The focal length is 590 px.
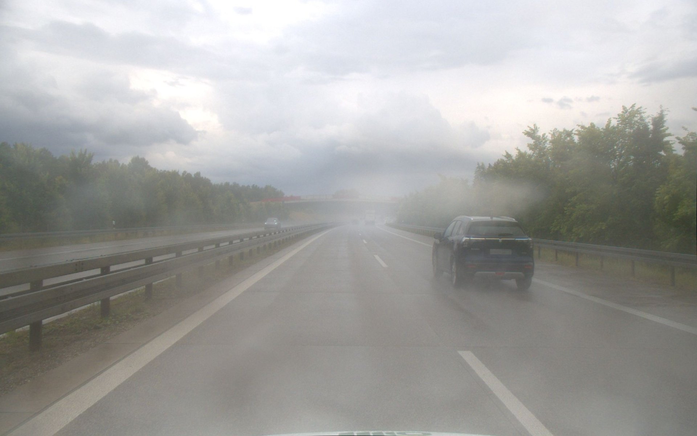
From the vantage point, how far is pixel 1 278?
581 centimetres

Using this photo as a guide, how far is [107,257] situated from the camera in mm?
8394

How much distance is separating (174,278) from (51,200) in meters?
27.6

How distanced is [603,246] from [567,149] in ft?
21.8

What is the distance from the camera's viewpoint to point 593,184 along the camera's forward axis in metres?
26.1

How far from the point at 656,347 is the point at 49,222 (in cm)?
3821

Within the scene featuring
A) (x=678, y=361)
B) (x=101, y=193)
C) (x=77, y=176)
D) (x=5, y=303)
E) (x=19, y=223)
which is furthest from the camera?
(x=101, y=193)

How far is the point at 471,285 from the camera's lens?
36.1ft

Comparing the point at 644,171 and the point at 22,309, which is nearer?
the point at 22,309

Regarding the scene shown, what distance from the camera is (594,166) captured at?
2529 cm

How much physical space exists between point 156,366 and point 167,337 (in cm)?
137

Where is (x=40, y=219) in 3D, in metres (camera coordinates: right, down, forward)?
(-19.92, 0.33, 37.26)

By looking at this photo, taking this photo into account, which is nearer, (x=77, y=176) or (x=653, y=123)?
(x=653, y=123)

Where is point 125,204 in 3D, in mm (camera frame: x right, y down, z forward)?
(-20083, -815, 51415)

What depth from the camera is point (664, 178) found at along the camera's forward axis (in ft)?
72.1

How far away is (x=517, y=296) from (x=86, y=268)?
24.3ft

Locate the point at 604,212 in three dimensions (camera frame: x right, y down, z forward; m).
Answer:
(10.49, -0.06, 24.61)

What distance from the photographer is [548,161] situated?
105 ft

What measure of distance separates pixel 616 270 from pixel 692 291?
420cm

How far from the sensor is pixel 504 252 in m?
11.1

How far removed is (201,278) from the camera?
14.2 meters

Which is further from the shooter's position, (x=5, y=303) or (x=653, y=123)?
(x=653, y=123)

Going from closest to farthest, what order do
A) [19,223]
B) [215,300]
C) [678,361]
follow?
[678,361] → [215,300] → [19,223]
